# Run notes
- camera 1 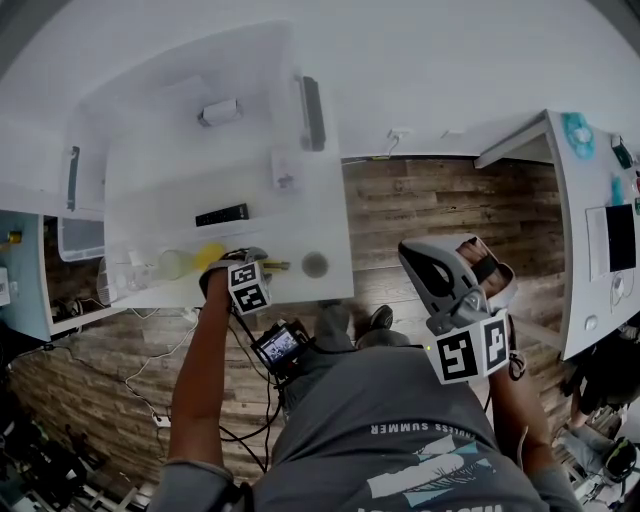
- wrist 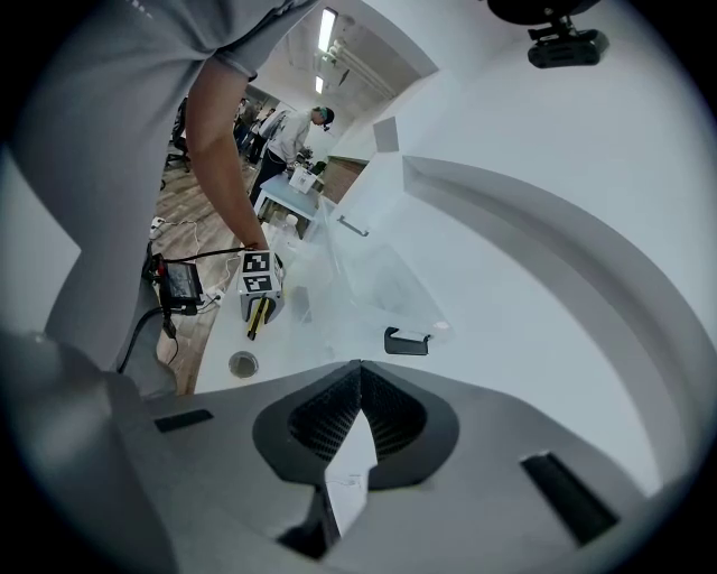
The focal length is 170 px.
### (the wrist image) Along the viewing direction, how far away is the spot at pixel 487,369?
0.351m

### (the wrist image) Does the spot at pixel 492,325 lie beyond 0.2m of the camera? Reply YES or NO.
YES

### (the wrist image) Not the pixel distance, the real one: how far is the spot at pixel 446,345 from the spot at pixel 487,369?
0.137m

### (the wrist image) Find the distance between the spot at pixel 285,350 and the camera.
0.391m

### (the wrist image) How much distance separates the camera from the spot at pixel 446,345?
0.463m

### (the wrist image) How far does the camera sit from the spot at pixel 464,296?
0.472m

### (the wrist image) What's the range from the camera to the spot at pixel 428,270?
0.607m

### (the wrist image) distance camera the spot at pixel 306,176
1.453m

